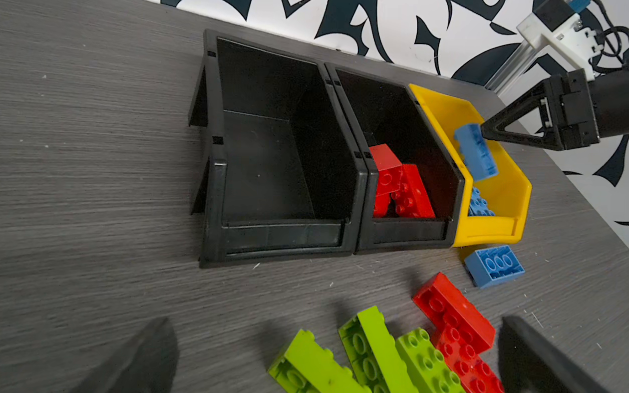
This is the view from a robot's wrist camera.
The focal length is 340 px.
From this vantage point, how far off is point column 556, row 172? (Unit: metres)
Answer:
0.669 metres.
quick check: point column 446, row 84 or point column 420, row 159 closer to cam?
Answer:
Point column 420, row 159.
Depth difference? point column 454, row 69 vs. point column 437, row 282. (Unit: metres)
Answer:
0.424 metres.
